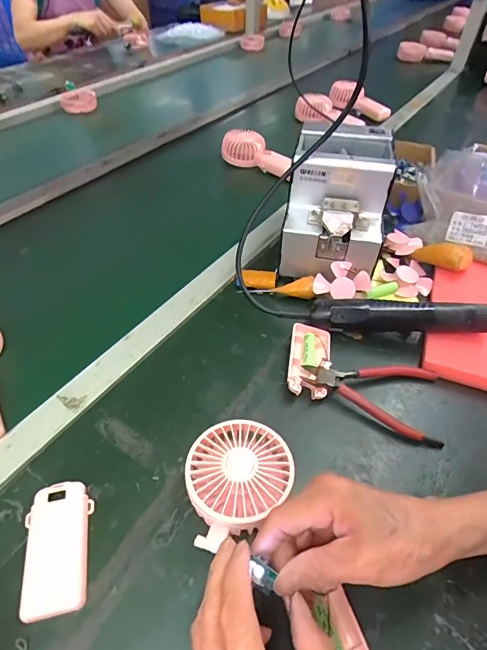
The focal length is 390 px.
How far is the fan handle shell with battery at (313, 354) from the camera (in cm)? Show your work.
Edge pixels: (305, 324), (298, 396)
Real size across the view: about 8.2 cm
Apparent size = sqrt((305 - 298)^2 + (396 - 324)^2) = 72 px
Distance = focal length * real size / apparent size = 390 * 8.2 / 72 = 44.4 cm
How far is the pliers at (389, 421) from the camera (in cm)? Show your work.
Edge pixels: (301, 377), (442, 447)
Real size across the view: about 16.8 cm
Apparent size = sqrt((442 - 301)^2 + (447 - 377)^2) = 157 px
Distance = focal length * real size / apparent size = 390 * 16.8 / 157 = 41.7 cm
